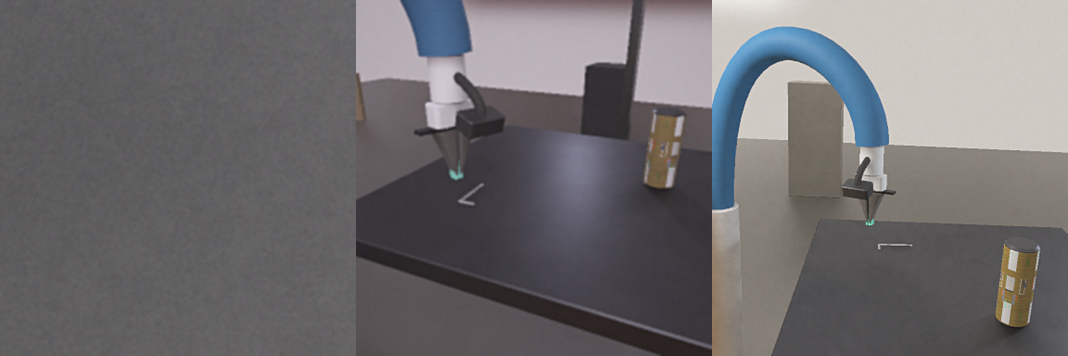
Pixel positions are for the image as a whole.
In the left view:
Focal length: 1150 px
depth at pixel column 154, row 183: 14 centimetres.
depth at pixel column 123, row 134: 14 centimetres.
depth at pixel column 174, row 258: 14 centimetres.
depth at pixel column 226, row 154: 14 centimetres.
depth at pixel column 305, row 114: 14 centimetres.
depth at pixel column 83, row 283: 14 centimetres.
